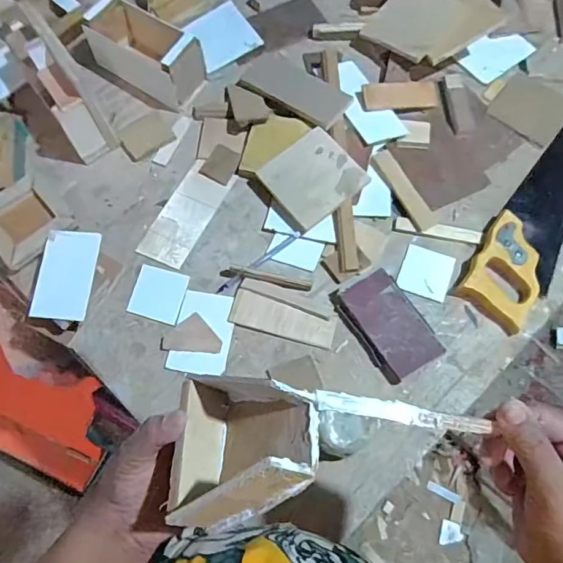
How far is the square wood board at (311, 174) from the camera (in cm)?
65.5
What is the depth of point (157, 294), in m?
0.637
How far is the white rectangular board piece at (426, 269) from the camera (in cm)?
64.1
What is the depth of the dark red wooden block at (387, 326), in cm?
60.7
